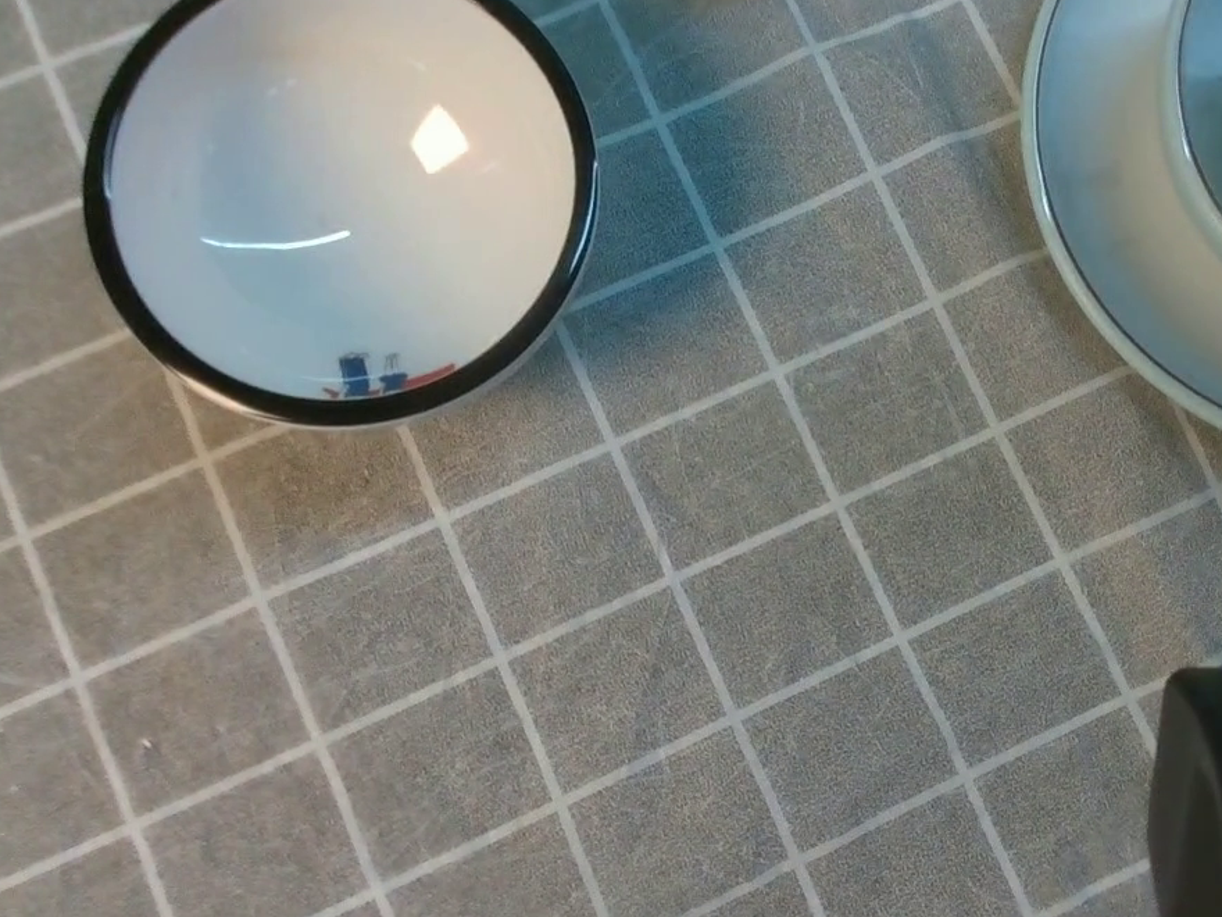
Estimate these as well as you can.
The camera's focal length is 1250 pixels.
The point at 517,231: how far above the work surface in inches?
1.5 inches
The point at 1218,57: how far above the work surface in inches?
1.4 inches
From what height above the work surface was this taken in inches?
12.9 inches
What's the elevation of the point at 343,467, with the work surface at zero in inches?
0.0 inches
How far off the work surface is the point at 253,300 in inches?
1.4 inches
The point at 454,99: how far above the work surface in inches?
1.4 inches
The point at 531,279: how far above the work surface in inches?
1.9 inches
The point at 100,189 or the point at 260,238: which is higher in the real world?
the point at 100,189
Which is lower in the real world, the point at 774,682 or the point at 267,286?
the point at 774,682
